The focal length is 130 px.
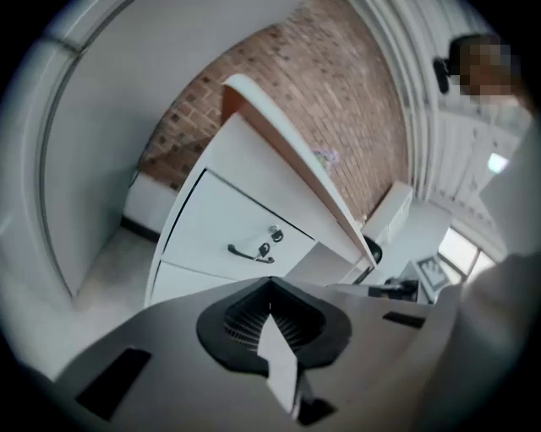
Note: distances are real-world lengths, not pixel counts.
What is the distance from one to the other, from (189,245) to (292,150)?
215 millimetres

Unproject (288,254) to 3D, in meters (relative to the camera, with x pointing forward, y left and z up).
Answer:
(0.306, -0.045, -0.102)

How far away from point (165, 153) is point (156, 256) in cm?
60.5

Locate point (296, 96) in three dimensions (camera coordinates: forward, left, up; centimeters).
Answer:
(57.8, -14.8, 67.6)

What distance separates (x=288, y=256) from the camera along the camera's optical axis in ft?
1.015

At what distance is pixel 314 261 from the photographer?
796 mm

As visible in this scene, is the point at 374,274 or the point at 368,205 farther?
the point at 368,205

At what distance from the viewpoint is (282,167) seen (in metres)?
0.189

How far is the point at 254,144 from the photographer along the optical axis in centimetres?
15.9

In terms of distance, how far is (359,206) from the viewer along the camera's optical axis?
1.313 m

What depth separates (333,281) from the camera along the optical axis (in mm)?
657

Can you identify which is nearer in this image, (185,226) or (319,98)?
(185,226)

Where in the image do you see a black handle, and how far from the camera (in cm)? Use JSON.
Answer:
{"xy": [246, 254], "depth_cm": 25.1}

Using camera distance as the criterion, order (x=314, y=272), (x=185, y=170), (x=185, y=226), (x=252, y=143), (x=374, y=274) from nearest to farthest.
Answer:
(x=252, y=143), (x=185, y=226), (x=185, y=170), (x=314, y=272), (x=374, y=274)

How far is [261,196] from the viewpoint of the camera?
0.204 metres

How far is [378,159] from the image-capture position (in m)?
1.072

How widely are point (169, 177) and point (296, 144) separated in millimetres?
730

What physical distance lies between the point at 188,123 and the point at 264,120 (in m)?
0.645
